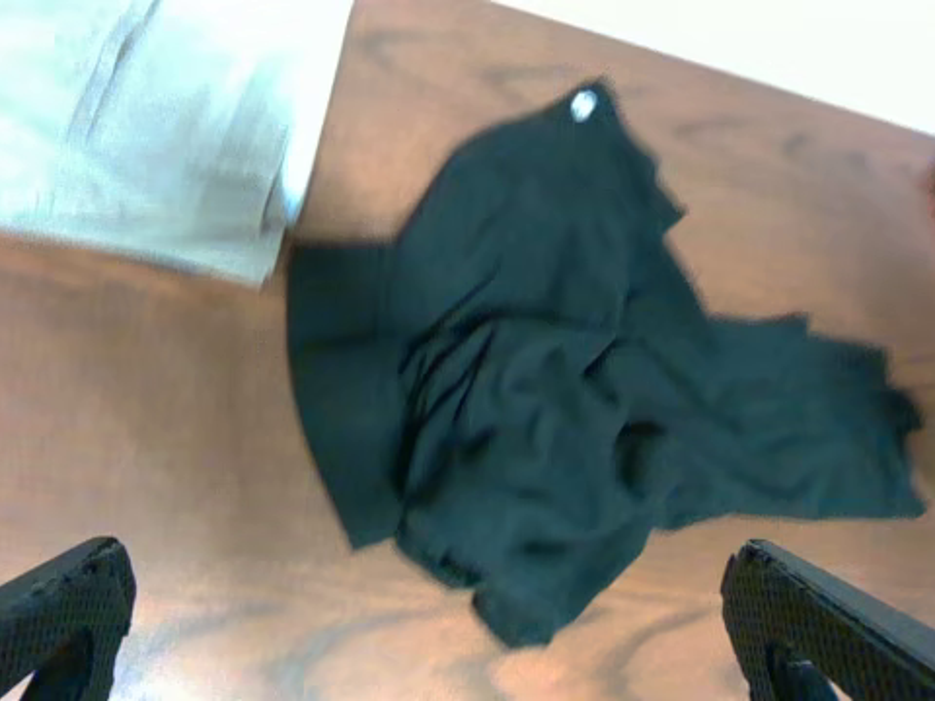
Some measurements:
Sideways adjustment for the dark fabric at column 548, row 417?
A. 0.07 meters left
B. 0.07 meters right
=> B. 0.07 meters right
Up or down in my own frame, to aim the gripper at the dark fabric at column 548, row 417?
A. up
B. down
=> B. down
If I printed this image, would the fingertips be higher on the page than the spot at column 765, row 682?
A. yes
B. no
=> A. yes
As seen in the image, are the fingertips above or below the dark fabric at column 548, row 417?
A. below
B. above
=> A. below
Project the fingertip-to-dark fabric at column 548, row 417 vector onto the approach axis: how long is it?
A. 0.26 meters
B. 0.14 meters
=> A. 0.26 meters
